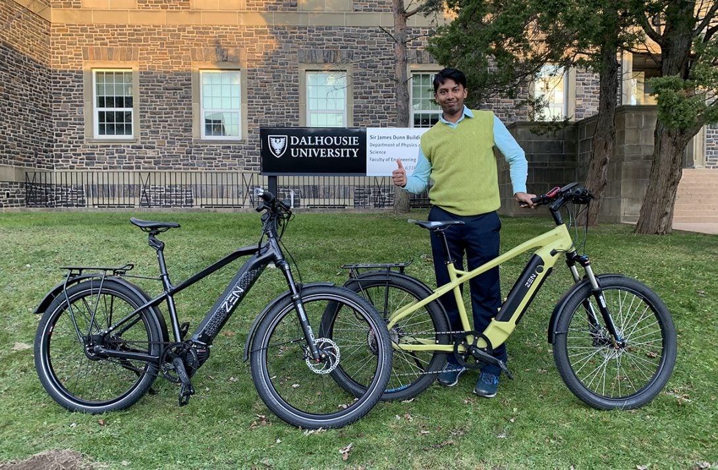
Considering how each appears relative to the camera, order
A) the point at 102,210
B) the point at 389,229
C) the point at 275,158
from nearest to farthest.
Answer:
the point at 275,158 < the point at 389,229 < the point at 102,210

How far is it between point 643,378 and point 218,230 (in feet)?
23.3

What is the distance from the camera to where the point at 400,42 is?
13.7m

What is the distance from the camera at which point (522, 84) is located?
1061 centimetres

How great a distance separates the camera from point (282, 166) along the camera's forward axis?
23.4 feet

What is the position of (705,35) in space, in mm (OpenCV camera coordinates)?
(5301, -3056, 7824)

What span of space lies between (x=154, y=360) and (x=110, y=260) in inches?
147

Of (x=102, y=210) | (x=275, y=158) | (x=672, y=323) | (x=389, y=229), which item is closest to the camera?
(x=672, y=323)

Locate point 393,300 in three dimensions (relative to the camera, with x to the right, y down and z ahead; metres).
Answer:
(0.21, 0.40, 3.14)

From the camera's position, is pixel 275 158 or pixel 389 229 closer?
pixel 275 158

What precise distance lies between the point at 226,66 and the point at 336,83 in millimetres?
3819

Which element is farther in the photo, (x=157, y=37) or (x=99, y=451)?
(x=157, y=37)

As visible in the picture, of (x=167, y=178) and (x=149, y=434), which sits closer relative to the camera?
(x=149, y=434)

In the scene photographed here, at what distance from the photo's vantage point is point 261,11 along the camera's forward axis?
17562mm

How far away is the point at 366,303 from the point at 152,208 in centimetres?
1530

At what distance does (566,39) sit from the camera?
316 inches

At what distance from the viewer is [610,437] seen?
269 centimetres

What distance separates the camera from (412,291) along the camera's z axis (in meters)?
3.07

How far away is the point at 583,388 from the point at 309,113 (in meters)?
16.1

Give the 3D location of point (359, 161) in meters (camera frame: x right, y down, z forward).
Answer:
(0.00, -1.09, 7.58)

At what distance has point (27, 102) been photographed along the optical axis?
651 inches

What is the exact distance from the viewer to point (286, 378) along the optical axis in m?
3.49

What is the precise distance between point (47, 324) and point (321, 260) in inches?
138
